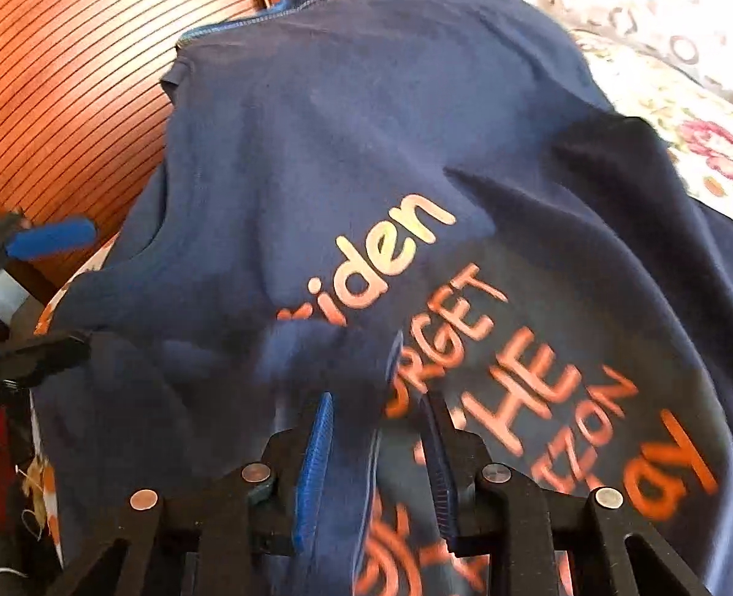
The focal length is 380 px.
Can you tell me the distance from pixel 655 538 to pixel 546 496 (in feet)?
0.093

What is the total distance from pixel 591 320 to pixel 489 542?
95 mm

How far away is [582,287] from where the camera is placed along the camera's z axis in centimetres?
12.7

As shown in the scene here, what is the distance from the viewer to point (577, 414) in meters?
0.114

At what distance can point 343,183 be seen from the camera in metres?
0.142

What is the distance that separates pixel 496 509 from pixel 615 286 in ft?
0.317

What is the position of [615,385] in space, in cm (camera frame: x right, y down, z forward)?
(9.0, 3.2, 11.3)

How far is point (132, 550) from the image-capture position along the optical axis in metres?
0.046

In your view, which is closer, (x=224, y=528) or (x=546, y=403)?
(x=224, y=528)

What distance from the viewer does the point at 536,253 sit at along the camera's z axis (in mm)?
137

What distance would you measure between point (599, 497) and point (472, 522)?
0.097ft

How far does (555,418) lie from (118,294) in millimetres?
189

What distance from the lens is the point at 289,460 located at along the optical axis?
8.2 cm

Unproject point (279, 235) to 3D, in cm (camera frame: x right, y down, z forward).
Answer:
(-3.3, -2.4, 14.1)

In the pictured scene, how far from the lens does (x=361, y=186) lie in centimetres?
14.3

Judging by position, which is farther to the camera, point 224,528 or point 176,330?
point 176,330

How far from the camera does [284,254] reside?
14.2cm

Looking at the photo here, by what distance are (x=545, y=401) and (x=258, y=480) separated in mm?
97

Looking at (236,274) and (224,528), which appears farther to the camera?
(236,274)

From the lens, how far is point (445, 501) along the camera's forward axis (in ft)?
0.240

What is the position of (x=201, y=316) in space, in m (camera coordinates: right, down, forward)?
(-0.069, 0.007, 0.148)
